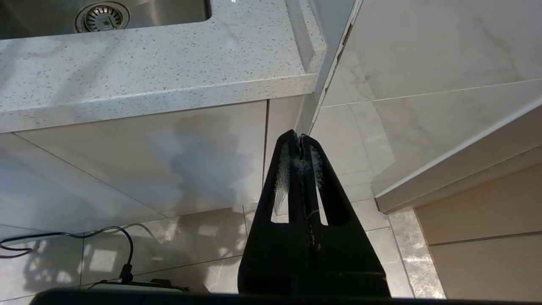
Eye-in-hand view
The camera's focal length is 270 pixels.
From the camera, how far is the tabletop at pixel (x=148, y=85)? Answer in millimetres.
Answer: Roughly 290 millimeters from the viewpoint.
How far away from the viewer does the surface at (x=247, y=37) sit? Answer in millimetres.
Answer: The depth is 323 millimeters.
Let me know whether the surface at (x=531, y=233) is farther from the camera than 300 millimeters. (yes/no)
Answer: Yes.
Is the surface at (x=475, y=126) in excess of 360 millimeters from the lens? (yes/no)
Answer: Yes.
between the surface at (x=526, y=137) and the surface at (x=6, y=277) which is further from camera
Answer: That would be the surface at (x=6, y=277).
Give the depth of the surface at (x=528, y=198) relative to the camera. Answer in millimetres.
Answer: The camera is 583 millimeters from the surface at (x=528, y=198).
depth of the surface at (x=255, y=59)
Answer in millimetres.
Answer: The surface at (x=255, y=59) sits about 308 millimeters away.
